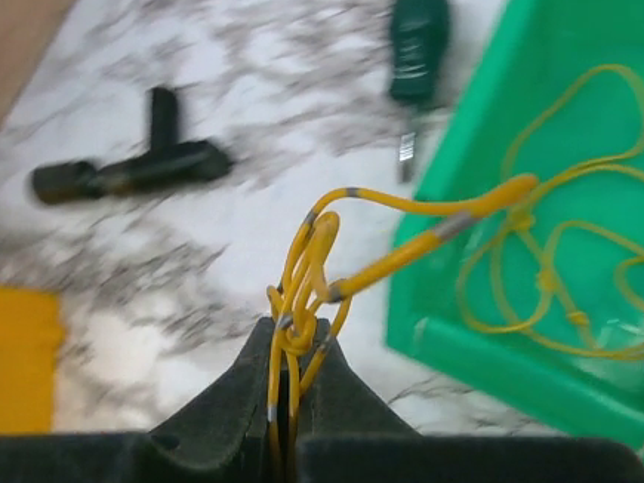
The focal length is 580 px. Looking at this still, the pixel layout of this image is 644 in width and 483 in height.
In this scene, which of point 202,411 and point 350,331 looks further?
point 350,331

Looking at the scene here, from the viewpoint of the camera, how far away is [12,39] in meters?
0.412

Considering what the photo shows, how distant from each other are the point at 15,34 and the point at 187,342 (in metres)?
0.263

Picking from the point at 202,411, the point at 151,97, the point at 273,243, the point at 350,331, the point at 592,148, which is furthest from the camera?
the point at 151,97

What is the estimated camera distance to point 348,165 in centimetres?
30.9

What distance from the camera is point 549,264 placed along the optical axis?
25.5 cm

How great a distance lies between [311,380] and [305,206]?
218mm

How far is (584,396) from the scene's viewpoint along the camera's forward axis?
0.679 feet

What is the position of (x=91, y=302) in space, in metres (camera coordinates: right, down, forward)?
(-0.141, 0.038, 0.352)

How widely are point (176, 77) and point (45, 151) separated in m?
0.109

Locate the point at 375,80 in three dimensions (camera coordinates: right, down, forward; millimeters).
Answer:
(29, -86, 314)

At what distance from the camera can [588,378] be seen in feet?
0.746

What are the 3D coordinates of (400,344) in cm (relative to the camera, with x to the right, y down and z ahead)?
(3.2, 4.3, 23.9)

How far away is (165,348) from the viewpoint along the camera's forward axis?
0.327 meters

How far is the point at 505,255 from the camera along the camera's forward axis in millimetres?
264

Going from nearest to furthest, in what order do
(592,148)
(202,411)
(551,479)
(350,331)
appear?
(551,479)
(202,411)
(592,148)
(350,331)

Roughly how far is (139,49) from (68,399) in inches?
8.85

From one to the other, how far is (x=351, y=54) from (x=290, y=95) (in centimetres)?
4.1

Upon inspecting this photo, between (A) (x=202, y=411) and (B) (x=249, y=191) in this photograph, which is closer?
(A) (x=202, y=411)

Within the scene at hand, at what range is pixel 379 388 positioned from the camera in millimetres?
279

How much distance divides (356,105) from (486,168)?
9.9 cm

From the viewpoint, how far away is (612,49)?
25.1 centimetres

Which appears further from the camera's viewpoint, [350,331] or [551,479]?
[350,331]
